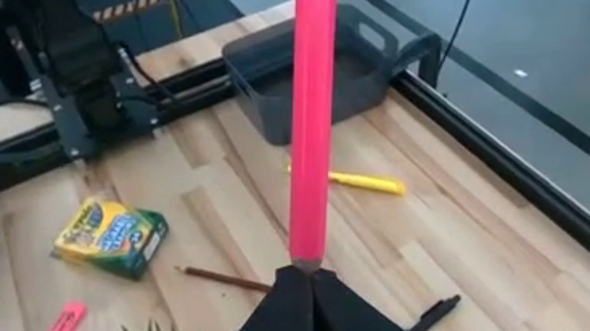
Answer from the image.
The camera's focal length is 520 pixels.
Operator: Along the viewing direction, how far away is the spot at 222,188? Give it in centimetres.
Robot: Maybe 61.4 centimetres.
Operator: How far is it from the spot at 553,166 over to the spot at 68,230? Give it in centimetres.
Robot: That's roughly 166.3 centimetres.
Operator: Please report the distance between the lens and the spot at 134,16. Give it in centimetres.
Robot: About 259.7 centimetres.
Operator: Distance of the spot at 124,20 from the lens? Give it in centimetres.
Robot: It's about 257.8 centimetres away.
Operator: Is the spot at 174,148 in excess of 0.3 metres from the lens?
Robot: Yes.
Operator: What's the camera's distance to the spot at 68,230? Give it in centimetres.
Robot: The depth is 54.9 centimetres.
